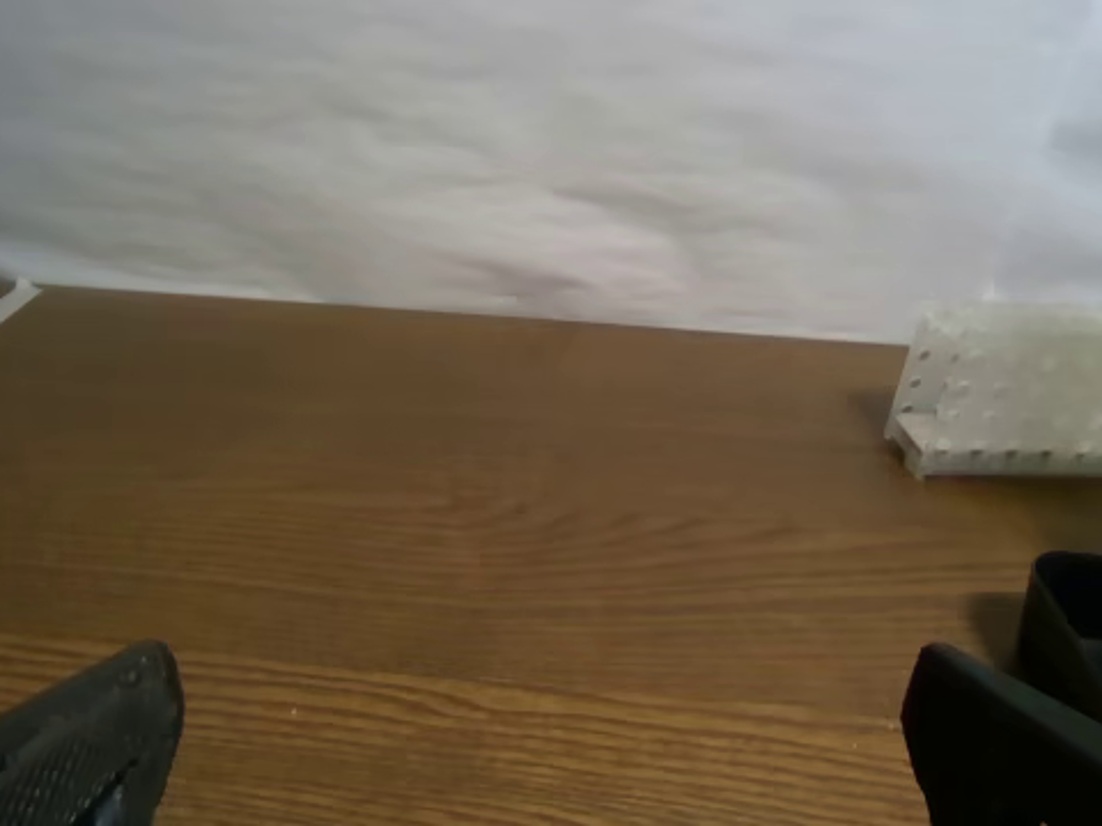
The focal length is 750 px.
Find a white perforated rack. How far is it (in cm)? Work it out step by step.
Location: (1045, 391)
Edges: (1053, 473), (1056, 308)
Size in the image = √((1056 - 1053)² + (473 - 308)²) = 165 px
Physical size ≈ 9.9 cm
Distance from the camera = focal length · physical size / size in the image = 750 · 9.9 / 165 = 45.0 cm
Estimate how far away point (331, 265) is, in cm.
64.2
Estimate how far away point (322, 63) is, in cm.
56.3
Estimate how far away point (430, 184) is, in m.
0.599
